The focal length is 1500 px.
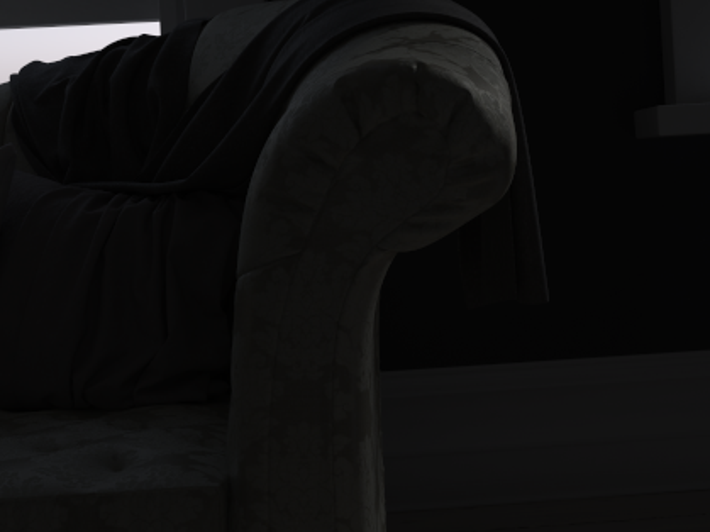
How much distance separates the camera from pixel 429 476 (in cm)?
357

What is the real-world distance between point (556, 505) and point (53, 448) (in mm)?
1621

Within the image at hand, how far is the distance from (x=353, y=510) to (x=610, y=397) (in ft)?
5.75

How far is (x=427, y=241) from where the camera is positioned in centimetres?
191

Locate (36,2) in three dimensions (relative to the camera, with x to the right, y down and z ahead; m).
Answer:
(-0.73, -0.61, 3.50)

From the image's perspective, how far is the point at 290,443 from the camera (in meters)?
1.92

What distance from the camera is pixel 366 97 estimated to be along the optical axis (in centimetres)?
187

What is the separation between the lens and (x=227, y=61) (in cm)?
265

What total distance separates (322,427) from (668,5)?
1.87m

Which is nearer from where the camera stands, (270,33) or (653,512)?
(270,33)

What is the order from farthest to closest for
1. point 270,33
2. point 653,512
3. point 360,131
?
point 653,512 > point 270,33 > point 360,131

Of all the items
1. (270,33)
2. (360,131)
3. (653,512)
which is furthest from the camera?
(653,512)

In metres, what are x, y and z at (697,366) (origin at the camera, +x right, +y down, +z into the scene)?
(0.82, 0.24, 3.56)

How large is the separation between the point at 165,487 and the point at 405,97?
579mm

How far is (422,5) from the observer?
2279mm

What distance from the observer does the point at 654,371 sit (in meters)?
3.57

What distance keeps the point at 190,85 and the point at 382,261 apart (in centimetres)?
95

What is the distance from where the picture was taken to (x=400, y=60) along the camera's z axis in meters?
1.89

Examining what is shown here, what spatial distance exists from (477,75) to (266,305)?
0.41 metres

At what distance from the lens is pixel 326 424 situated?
1909 mm

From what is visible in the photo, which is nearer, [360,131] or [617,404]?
[360,131]

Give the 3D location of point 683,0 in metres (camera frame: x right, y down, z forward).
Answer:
(0.76, -0.61, 3.39)
